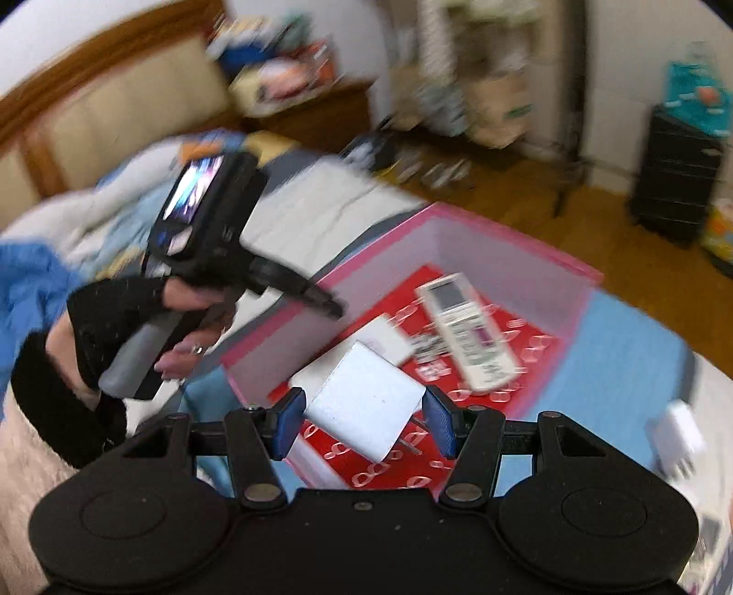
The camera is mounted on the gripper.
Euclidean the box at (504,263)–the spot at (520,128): 125.5 cm.
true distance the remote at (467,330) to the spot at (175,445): 30.0 cm.
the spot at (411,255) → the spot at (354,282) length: 8.1 cm.
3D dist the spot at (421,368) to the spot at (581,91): 151.7 cm.
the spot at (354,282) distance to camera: 34.3 cm.
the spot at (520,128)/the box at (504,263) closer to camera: The box at (504,263).
